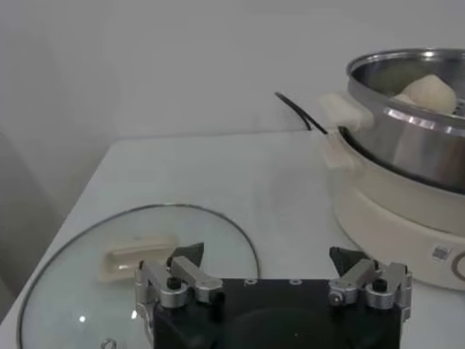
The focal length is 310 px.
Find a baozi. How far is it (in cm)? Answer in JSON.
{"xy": [429, 92], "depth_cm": 42.2}
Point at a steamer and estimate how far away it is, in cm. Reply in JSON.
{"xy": [449, 143], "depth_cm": 29.7}
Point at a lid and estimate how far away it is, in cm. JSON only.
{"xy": [127, 269], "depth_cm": 36.2}
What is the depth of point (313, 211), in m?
0.514
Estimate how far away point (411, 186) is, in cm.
33.7
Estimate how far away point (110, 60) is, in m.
0.610
